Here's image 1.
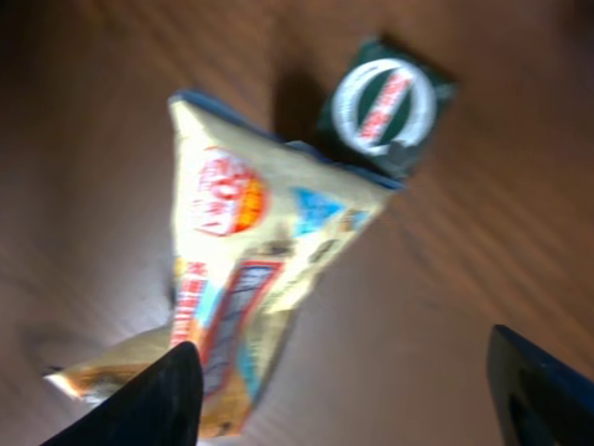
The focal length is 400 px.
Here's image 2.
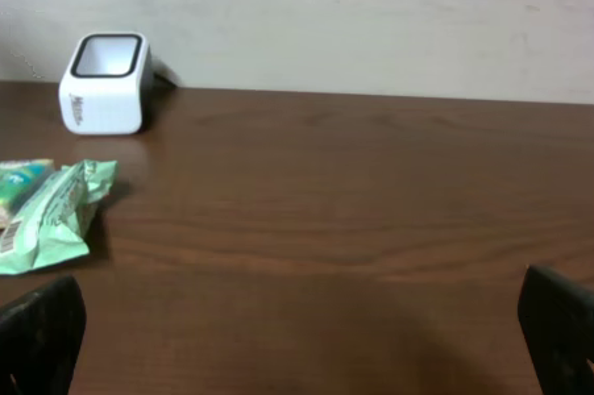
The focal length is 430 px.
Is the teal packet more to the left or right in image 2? left
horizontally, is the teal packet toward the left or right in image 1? right
